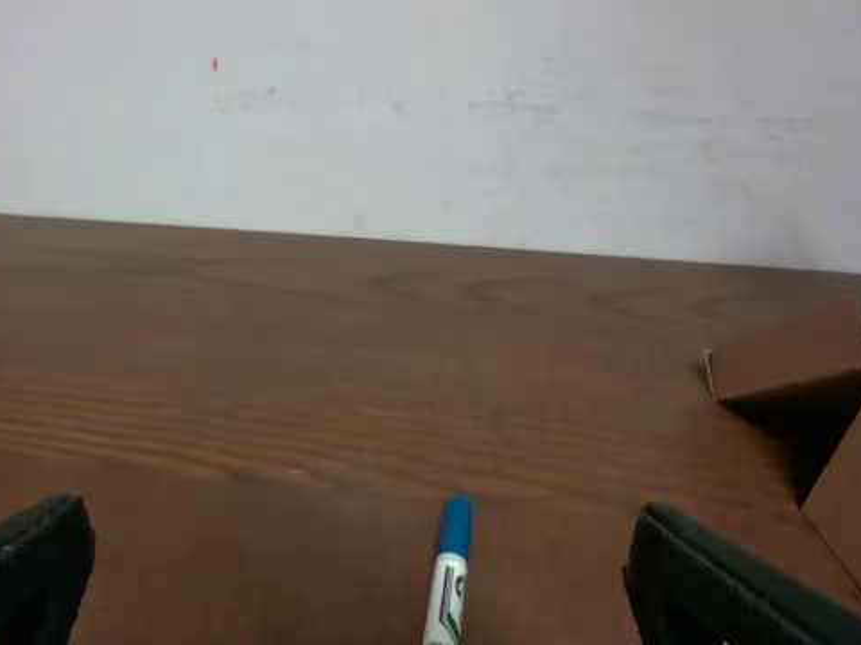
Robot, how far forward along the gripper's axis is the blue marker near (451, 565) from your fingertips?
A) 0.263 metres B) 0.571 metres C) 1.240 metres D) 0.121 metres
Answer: D)
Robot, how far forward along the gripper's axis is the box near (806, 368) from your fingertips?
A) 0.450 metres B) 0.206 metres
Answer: B)
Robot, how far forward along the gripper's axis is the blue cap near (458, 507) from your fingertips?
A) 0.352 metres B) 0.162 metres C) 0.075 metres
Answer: B)
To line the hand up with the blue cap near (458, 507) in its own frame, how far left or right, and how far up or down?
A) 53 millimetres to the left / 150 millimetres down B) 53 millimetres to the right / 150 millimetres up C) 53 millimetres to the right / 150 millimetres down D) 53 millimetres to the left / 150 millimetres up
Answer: C)
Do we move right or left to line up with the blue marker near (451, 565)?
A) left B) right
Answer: B)
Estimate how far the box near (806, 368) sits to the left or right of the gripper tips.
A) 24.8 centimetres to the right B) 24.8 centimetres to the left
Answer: A)
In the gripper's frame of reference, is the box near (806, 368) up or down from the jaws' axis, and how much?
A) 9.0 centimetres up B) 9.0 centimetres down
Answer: B)
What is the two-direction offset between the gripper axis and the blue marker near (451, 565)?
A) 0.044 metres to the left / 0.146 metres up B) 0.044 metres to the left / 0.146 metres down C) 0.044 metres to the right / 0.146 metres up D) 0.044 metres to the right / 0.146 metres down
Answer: D)
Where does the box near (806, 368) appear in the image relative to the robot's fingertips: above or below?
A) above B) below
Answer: A)
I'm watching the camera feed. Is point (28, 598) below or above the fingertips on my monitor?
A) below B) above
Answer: A)
